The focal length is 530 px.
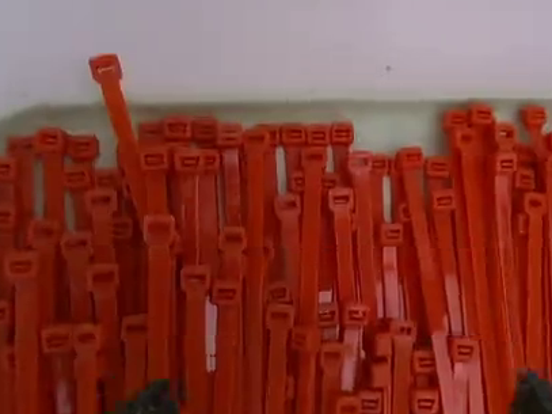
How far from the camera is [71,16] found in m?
0.205

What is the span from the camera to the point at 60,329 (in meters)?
0.168

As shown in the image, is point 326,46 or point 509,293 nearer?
point 509,293

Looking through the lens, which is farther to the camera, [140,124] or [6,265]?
[140,124]

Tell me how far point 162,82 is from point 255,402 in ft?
0.391

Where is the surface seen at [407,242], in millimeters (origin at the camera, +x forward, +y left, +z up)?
(195, -50, -13)

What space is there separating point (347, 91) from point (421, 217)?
0.192 ft

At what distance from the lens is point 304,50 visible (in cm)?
21.3

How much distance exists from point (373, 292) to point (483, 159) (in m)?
0.068

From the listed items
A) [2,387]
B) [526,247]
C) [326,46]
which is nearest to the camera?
[2,387]

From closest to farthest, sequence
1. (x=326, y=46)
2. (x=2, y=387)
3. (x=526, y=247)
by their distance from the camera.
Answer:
1. (x=2, y=387)
2. (x=526, y=247)
3. (x=326, y=46)

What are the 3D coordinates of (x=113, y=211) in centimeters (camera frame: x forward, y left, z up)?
(18.3, 5.3, -0.1)

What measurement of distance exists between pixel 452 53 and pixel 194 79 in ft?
0.356

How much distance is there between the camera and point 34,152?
0.187 metres

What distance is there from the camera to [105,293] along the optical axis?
0.571ft

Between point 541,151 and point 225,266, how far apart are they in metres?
0.133

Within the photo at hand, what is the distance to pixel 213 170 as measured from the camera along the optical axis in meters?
0.186

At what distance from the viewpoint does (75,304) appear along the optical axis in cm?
17.4

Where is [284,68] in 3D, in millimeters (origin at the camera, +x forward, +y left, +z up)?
(211, -4, 55)

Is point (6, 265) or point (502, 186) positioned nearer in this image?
point (6, 265)

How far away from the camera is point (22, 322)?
0.169m

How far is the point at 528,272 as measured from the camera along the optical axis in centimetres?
18.9

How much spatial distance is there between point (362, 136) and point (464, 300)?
73mm
